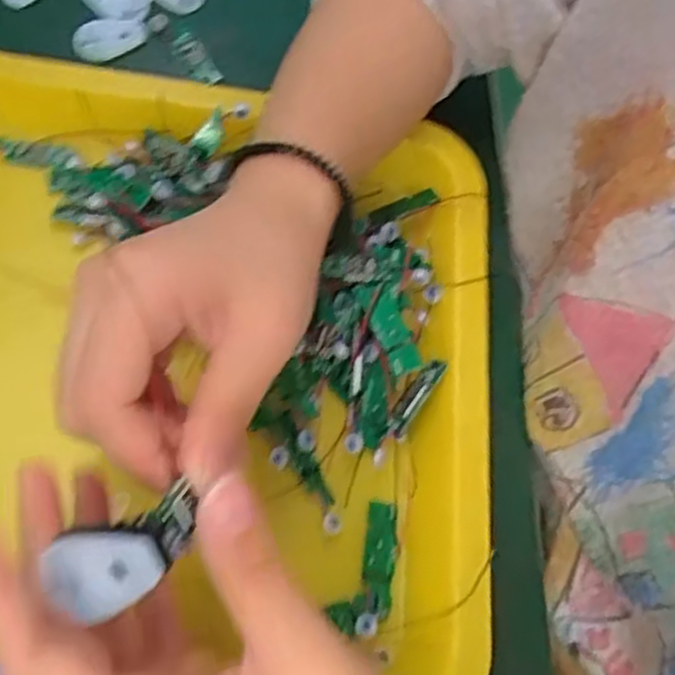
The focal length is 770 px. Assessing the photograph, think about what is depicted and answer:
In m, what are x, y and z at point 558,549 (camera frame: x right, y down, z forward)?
(0.093, 0.091, 0.364)

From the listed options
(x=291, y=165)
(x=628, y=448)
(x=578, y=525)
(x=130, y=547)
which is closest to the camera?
(x=130, y=547)

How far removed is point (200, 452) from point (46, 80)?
0.735 ft

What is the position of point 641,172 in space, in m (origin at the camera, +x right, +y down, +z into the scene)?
(0.102, -0.057, 0.280)

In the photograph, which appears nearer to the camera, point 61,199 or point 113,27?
point 61,199

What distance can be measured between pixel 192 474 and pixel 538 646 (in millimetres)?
195

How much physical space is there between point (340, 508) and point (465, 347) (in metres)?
0.084

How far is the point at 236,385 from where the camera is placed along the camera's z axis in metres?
0.220

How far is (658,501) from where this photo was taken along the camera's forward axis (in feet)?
0.993

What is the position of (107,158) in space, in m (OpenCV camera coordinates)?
(-0.112, -0.086, 0.357)

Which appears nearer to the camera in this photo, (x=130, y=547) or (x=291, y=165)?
(x=130, y=547)

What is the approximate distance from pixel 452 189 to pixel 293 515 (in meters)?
0.165

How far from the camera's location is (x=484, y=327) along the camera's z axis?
34.1 centimetres

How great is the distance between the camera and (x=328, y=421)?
33.3 cm

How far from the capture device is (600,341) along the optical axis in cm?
31.1

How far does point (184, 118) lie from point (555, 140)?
165 mm

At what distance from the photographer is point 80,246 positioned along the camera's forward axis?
0.340 meters

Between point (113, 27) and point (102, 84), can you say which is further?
point (113, 27)

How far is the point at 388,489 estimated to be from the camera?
333 millimetres

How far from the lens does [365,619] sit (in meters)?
0.307

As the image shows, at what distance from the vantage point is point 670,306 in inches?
11.10

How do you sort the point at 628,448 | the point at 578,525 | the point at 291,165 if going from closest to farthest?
the point at 291,165 → the point at 628,448 → the point at 578,525

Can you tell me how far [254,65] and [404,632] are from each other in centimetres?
28.3
